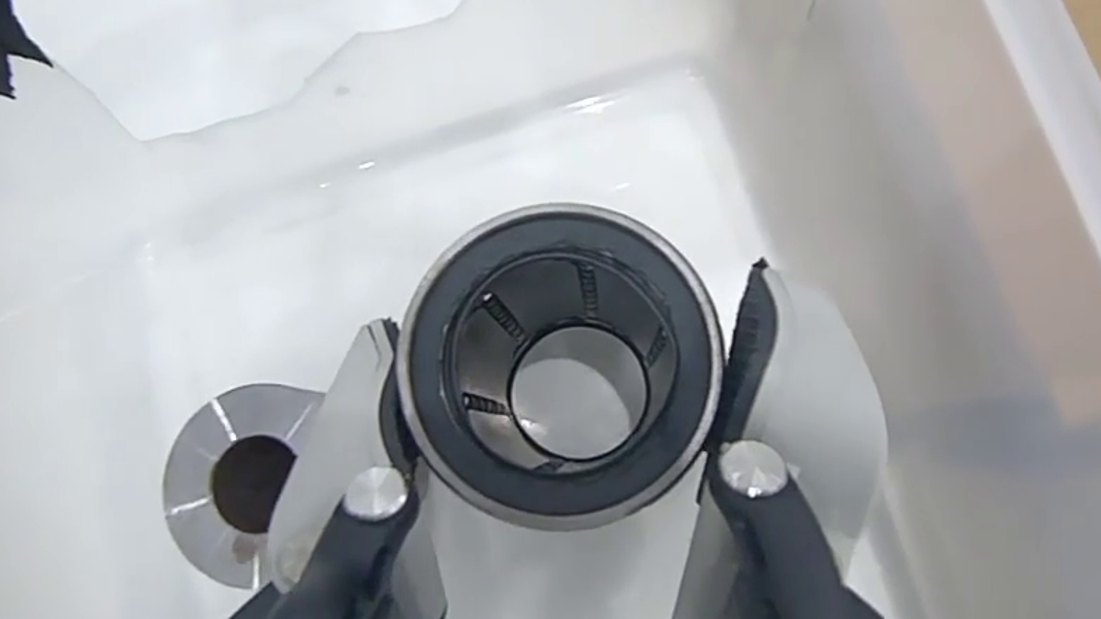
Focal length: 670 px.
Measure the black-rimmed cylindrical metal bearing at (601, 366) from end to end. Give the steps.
Real size ≈ 4.9 cm
Opposite edges: (397, 366), (720, 366)
Apparent size = 720 - 397 = 323 px
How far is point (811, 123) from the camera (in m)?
0.15
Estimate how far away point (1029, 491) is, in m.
0.11
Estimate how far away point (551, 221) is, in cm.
10.6
